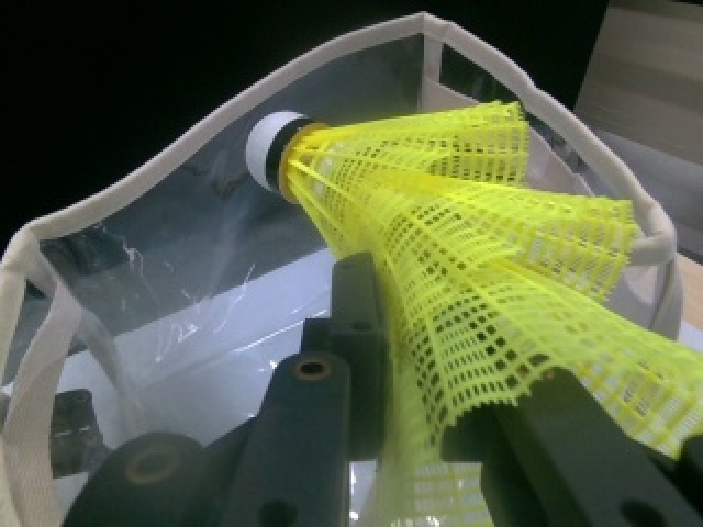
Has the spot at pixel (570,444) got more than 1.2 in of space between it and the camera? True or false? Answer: true
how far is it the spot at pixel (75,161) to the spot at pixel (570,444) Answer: 26.5 in
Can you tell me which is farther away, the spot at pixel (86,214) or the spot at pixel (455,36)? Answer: The spot at pixel (455,36) is farther.
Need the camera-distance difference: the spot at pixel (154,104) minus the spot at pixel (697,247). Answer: Estimated -38.3 in.
